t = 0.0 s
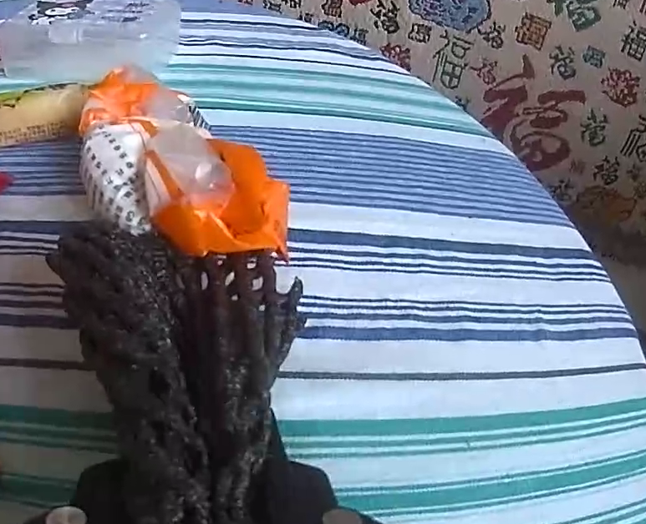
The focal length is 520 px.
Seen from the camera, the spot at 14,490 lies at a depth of 10.0 cm.
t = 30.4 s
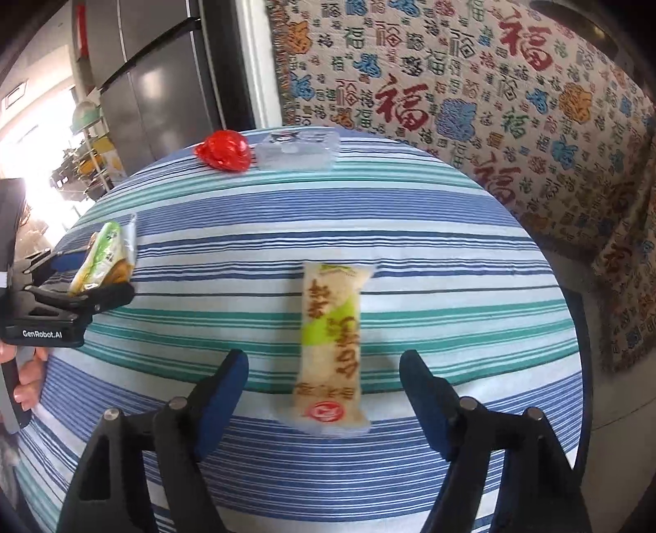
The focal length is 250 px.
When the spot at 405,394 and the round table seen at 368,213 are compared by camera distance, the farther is the round table seen at 368,213.
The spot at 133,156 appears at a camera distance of 82.4 cm.
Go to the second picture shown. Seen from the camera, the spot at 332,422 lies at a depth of 9.3 cm.
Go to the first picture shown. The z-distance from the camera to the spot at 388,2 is 49.2 cm.
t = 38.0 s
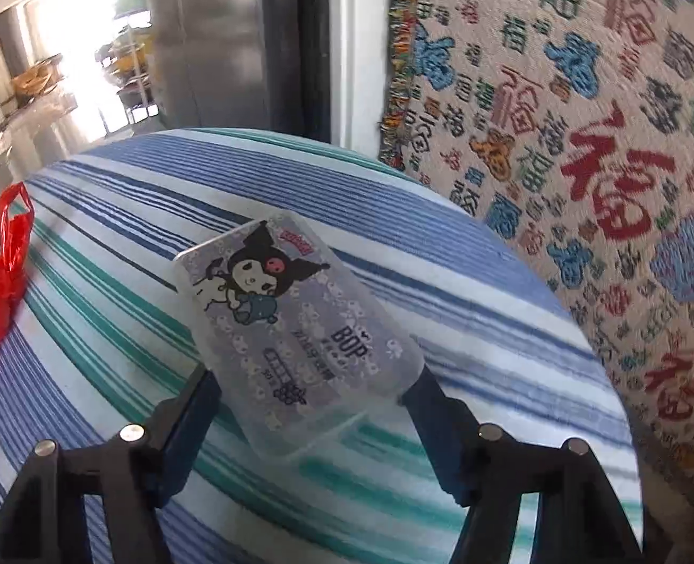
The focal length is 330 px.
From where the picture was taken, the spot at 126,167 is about 21.1 cm away.
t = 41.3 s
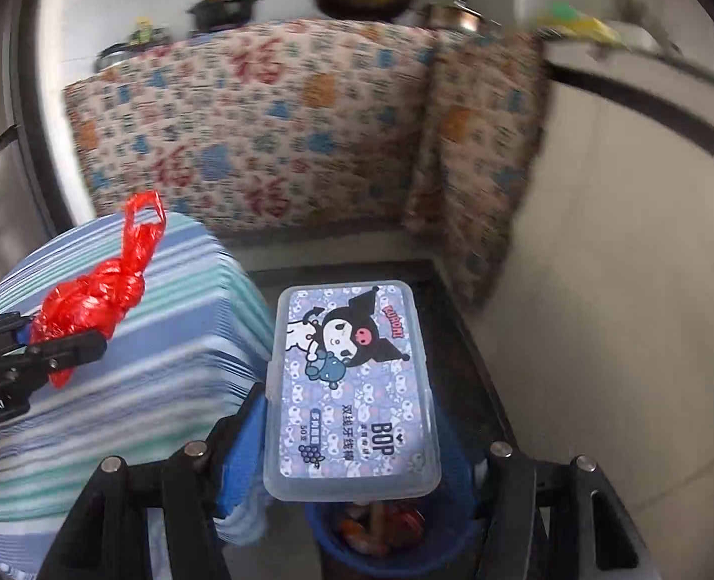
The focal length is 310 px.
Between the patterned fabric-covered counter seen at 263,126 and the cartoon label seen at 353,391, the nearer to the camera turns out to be the cartoon label.
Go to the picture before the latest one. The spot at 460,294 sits 15.2 cm from the camera.
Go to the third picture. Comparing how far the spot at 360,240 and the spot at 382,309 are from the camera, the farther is the spot at 360,240.
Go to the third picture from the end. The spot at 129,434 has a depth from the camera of 4.8 cm.
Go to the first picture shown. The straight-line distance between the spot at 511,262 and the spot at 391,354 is 7.6 cm.
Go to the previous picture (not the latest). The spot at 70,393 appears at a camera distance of 10.1 cm.
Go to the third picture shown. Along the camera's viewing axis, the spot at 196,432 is 7.9 cm out.
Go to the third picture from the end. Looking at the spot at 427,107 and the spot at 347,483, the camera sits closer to the spot at 347,483.
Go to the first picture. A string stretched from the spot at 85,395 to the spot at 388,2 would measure 50.0 cm.
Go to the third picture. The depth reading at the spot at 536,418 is 11.4 cm.
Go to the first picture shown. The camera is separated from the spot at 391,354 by 15.5 cm.
